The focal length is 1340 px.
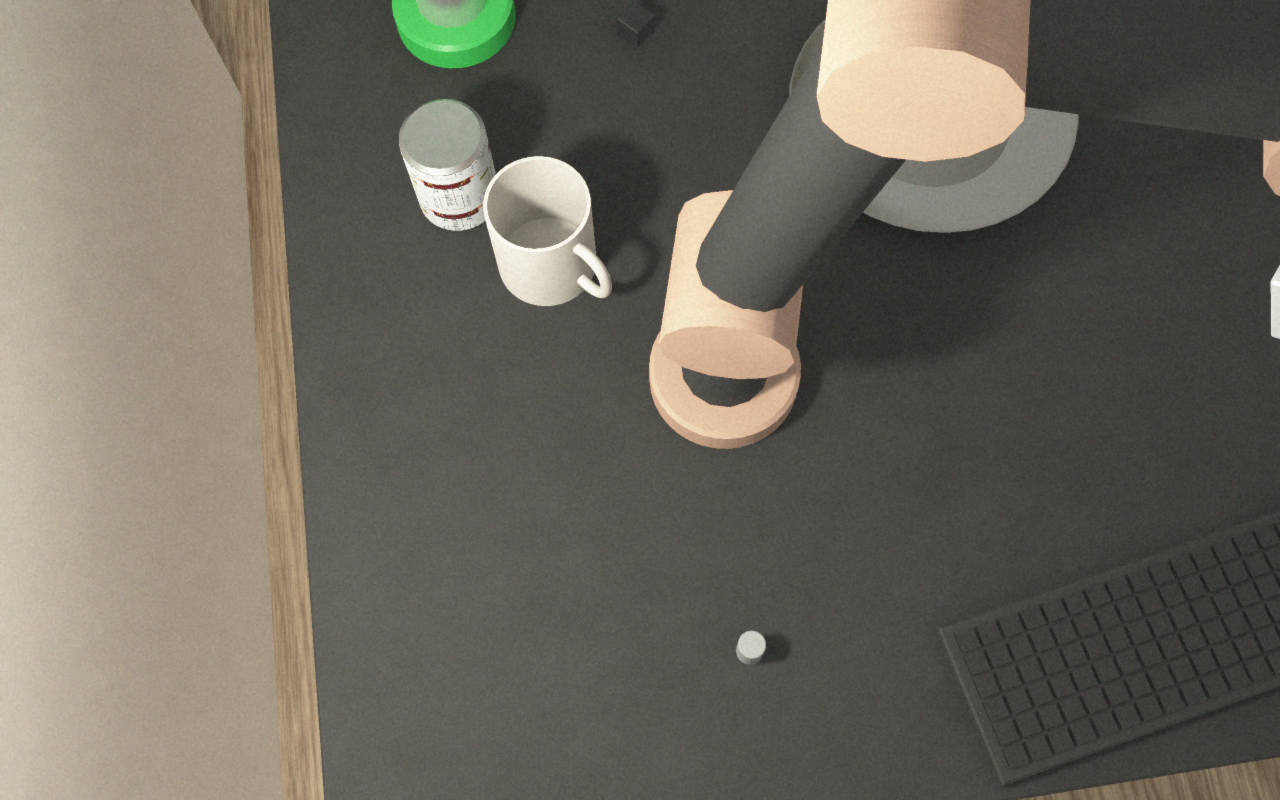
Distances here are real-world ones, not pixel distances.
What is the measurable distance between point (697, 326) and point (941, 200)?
0.391m

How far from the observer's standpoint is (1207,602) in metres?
1.082

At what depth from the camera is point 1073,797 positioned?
187.0 cm

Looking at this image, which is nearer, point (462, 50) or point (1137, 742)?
point (1137, 742)

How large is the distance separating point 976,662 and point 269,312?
1.414 metres

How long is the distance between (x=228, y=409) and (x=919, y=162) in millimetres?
1098

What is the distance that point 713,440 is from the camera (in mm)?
1126

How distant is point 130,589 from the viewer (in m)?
1.414

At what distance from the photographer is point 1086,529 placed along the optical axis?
1.121m

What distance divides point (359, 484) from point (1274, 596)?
29.94 inches

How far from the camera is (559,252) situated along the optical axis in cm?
110.4

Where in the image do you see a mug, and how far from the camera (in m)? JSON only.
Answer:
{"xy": [540, 220], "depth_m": 1.221}

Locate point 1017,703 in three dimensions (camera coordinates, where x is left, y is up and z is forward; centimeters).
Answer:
(-29.8, -23.9, 105.7)

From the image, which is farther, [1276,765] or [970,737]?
[1276,765]

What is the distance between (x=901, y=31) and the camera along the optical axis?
60.2 cm

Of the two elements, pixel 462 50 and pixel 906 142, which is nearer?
pixel 906 142

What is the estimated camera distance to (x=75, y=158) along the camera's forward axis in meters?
1.441

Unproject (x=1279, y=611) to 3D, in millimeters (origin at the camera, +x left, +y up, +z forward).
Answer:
(-515, -170, 1078)
